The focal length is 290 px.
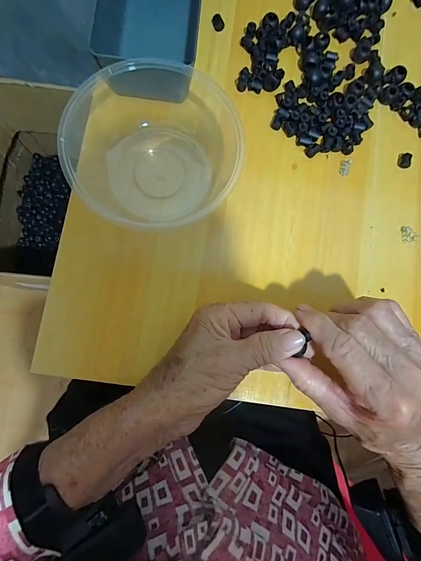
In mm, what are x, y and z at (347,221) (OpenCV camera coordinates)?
(138, -59, 296)

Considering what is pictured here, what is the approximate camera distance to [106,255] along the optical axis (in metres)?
0.276

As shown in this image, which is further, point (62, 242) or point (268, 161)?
point (268, 161)

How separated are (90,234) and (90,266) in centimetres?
3.0

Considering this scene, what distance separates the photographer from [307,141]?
0.984 ft

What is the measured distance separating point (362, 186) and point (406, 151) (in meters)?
0.070

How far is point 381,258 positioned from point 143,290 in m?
0.236

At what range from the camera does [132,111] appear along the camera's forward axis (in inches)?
11.62

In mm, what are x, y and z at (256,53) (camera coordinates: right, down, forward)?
(48, -238, 309)

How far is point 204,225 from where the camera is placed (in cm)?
28.6

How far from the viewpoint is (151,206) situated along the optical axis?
0.283 metres

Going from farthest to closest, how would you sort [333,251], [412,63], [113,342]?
1. [412,63]
2. [333,251]
3. [113,342]

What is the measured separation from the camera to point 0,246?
2.315 ft

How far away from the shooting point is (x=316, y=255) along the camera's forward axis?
0.290m

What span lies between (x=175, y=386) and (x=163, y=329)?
84 mm

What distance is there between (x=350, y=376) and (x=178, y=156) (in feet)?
0.803

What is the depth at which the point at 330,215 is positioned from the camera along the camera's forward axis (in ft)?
0.970

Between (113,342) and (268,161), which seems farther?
(268,161)

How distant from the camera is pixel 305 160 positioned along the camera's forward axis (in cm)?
30.3

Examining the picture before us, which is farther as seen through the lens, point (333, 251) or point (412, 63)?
point (412, 63)

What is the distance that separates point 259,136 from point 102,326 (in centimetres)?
24.5

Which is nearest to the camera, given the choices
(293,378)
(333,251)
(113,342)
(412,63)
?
(293,378)

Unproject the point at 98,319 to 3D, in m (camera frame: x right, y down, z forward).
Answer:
(-0.101, 0.035, 0.266)
